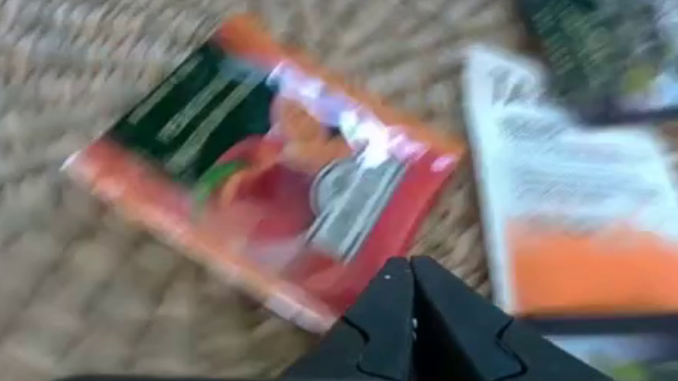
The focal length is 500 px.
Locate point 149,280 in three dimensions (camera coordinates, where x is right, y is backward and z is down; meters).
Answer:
(-0.041, -0.108, 0.020)

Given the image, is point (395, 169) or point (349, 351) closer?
point (349, 351)

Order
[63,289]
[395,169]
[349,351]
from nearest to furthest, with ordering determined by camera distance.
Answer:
[349,351]
[63,289]
[395,169]

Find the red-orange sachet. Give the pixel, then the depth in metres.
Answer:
(312, 302), 0.108 metres

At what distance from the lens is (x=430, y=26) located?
0.163 m

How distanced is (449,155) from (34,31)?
0.383 ft

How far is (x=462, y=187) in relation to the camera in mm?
132

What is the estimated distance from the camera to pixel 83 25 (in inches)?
5.43

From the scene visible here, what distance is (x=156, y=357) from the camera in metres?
0.100

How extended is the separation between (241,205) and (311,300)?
2.8cm

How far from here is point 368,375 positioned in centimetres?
5.8

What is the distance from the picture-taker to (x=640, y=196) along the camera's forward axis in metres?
0.138

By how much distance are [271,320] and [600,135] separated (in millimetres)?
112

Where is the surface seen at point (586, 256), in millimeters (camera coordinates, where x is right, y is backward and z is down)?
(63, -125, 17)

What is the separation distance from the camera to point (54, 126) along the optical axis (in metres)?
0.122

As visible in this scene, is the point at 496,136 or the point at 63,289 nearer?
the point at 63,289

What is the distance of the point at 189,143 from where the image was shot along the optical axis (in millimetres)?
123

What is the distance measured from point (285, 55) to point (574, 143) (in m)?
0.088
